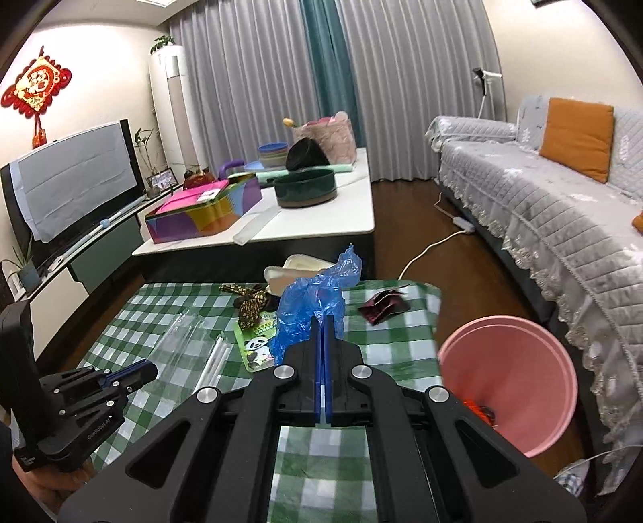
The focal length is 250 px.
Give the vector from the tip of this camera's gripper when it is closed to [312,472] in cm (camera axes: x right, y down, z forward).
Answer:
(-1.0, 17.4, 5.5)

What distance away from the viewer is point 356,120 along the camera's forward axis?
188.8 cm

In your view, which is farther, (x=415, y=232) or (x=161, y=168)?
(x=161, y=168)

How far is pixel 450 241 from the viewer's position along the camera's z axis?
1098 millimetres

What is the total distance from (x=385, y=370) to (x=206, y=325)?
312 millimetres

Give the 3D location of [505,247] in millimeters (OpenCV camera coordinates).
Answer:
(644, -58, 686)

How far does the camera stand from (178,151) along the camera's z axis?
1.692 metres

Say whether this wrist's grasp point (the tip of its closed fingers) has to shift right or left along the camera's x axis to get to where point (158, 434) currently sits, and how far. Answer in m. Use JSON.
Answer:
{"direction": "left", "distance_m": 0.047}

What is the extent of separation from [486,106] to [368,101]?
3.523 ft

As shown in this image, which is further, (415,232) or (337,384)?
(415,232)

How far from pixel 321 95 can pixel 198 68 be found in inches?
52.41

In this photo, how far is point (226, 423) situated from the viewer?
6.2cm

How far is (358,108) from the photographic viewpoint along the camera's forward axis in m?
1.822

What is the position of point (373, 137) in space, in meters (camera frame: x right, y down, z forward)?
(0.466, -1.120, 1.954)

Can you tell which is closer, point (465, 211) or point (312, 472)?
point (312, 472)

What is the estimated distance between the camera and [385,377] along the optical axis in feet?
0.248

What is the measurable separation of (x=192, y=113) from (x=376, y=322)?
2.335 m

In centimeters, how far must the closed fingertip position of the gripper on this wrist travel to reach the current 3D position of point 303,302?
2.2

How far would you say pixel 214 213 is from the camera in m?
0.467

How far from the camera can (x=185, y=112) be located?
63.05 inches

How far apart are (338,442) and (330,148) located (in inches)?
34.89

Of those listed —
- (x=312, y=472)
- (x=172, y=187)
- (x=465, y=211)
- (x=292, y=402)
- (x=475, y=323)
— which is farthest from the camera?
(x=172, y=187)

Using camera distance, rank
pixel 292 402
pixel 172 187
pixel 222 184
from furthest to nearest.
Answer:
pixel 172 187 → pixel 222 184 → pixel 292 402

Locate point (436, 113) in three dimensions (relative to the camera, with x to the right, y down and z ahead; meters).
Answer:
(1.016, -1.329, 1.707)

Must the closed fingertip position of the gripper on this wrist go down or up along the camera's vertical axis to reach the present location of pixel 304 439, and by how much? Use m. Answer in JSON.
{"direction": "down", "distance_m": 0.154}

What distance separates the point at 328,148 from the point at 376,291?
2.127 ft

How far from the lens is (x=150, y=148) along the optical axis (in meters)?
1.555
